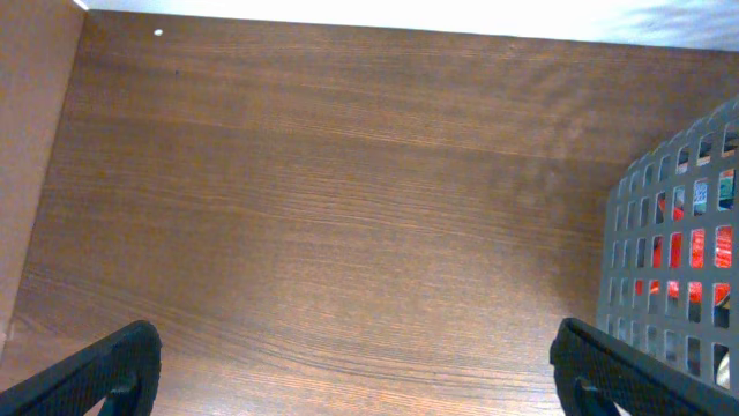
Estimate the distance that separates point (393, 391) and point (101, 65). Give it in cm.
About 55cm
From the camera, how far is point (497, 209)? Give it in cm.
About 43cm
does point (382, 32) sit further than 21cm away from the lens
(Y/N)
Y
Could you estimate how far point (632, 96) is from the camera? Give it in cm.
About 43cm
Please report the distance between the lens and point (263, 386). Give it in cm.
About 42cm
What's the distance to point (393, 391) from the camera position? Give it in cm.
About 41cm
